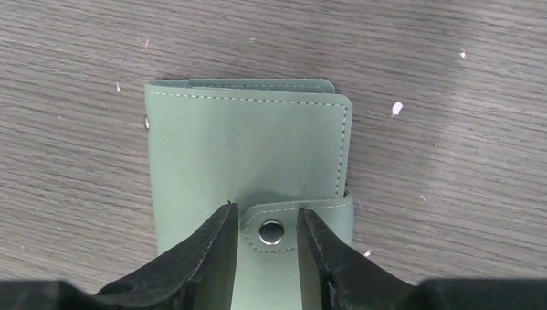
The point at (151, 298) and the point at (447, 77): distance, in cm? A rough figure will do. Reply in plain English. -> A string stretched from the point at (151, 298) to the point at (447, 77) would measure 13 centimetres.
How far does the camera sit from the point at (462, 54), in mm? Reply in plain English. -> The camera is separated from the point at (462, 54) by 143 millimetres.
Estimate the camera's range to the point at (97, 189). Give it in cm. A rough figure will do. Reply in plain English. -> Along the camera's viewing axis, the point at (97, 189) is 18 centimetres out.
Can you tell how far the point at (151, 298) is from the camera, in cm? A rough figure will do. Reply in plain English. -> Looking through the camera, the point at (151, 298) is about 7 centimetres away.
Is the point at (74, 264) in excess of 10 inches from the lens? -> Nope
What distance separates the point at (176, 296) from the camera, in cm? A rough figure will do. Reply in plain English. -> Relative to the camera, the point at (176, 296) sits at a depth of 7 centimetres.
